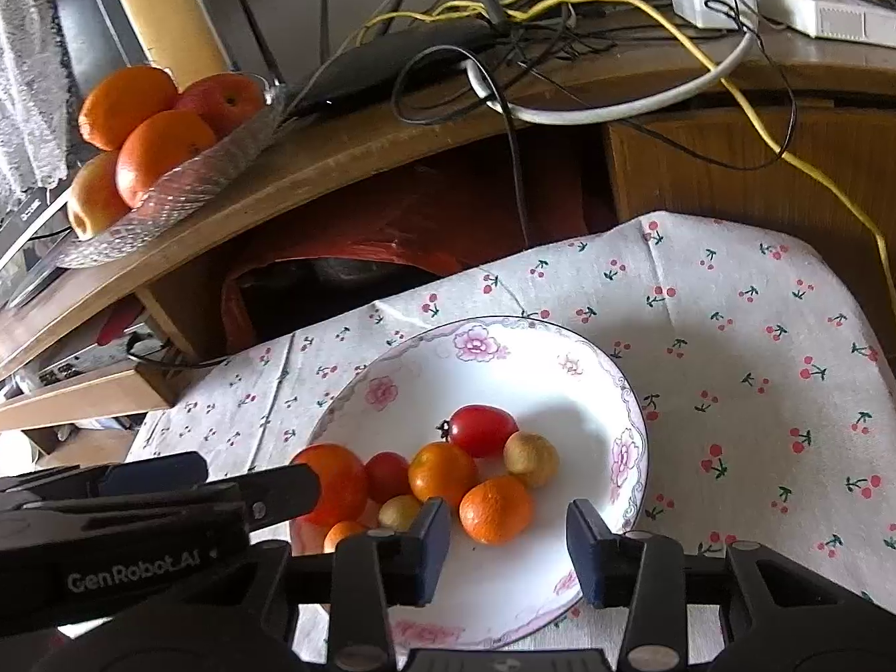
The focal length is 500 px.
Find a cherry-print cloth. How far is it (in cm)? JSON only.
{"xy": [770, 366], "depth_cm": 24.4}
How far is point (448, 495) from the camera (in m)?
0.226
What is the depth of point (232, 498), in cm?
12.3
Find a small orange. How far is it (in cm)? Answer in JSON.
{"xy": [496, 509], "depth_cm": 21.1}
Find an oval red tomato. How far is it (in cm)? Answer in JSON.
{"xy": [480, 429], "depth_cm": 24.4}
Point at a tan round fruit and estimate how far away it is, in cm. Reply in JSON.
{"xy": [531, 459], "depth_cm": 22.6}
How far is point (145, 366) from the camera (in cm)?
37.3
